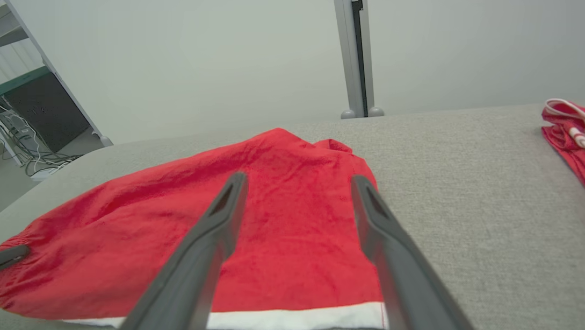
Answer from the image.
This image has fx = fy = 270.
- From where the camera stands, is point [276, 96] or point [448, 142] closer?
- The nearer one is point [448, 142].
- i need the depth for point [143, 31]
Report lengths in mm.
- The camera is 723 mm from point [143, 31].
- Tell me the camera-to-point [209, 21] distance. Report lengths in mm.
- Somewhere near 663 mm.
